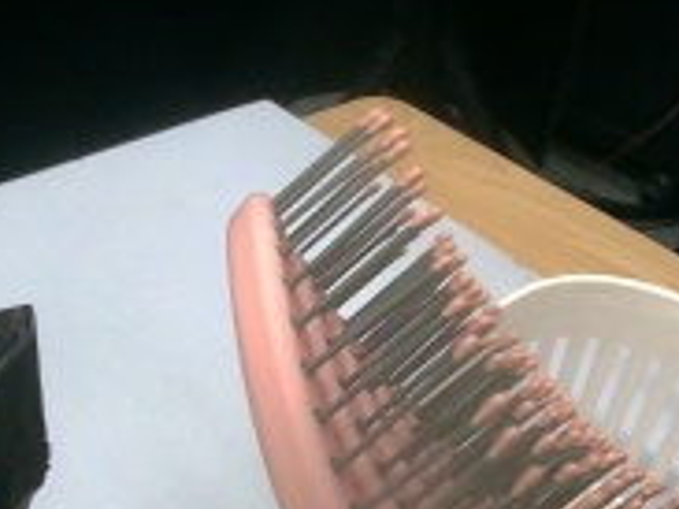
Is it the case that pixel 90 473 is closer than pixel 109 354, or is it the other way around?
pixel 90 473

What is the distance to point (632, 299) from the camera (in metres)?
0.203

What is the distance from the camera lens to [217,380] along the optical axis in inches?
12.01

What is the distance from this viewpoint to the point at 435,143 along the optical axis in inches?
19.83

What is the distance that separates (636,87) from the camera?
142.5 centimetres

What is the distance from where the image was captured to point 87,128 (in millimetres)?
1129

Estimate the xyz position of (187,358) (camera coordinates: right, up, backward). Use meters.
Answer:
(-0.060, -0.041, -0.314)

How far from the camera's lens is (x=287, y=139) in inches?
18.03

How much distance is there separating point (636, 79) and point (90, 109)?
2.965 ft

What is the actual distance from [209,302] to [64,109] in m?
0.844

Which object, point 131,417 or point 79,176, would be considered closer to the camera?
point 131,417

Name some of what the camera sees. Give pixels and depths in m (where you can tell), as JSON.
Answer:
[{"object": "pink hairbrush", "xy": [432, 403]}, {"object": "white slatted basket", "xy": [617, 347], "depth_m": 0.208}]

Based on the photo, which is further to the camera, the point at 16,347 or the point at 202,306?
the point at 202,306

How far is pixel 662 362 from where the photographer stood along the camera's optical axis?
0.670 feet

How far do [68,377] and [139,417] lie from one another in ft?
0.119

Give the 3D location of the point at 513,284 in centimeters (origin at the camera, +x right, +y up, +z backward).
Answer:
(7.7, -1.4, -36.7)

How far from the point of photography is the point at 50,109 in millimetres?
1078

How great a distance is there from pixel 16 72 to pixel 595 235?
832mm
